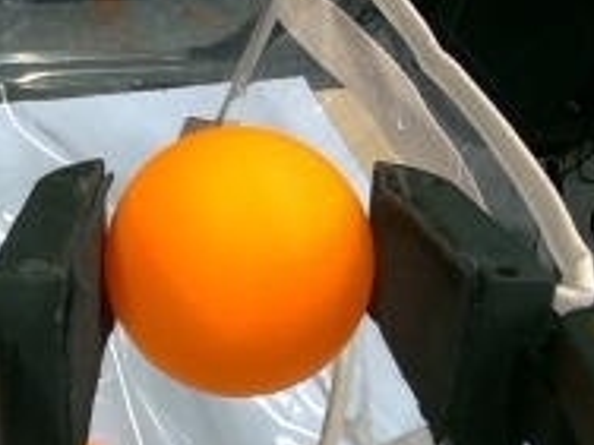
Of the two, the surface at 219,102 and the surface at 184,58, the farther is the surface at 219,102.
Judging by eye, the surface at 526,67 is 1.52 metres from the camera.
The distance between the lens and the surface at 541,96 is 1.57 metres.
From where the picture was taken, the surface at 570,162 is about 1.72 metres away.
